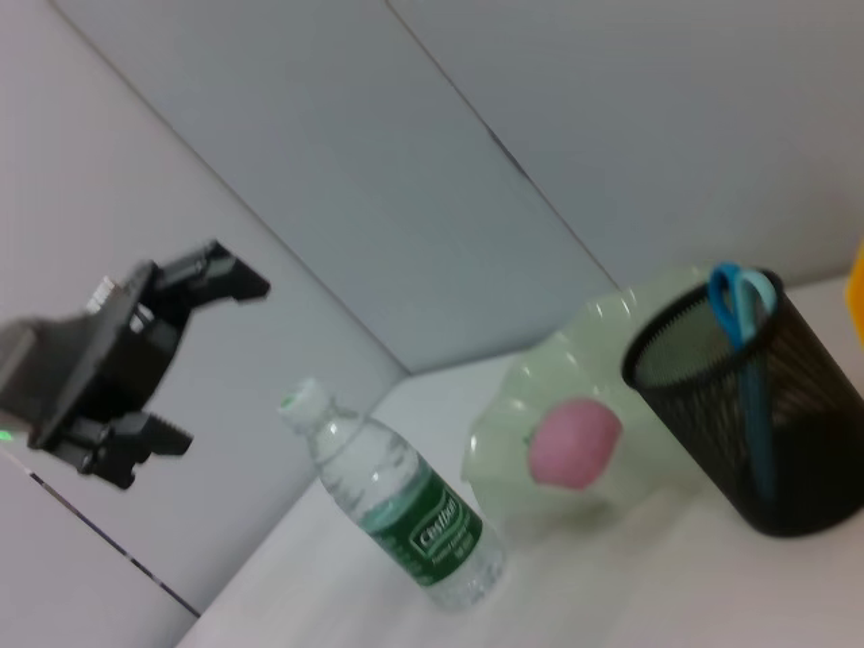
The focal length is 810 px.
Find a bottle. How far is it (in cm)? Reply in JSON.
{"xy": [407, 519], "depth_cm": 50.2}
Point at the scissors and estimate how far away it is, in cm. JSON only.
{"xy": [741, 304], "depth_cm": 37.5}
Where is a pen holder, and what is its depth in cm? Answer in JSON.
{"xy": [756, 420], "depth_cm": 36.0}
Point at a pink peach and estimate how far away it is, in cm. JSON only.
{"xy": [574, 443], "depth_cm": 49.2}
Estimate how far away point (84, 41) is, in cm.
89.7
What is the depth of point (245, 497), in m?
0.933
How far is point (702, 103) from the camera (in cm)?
50.9
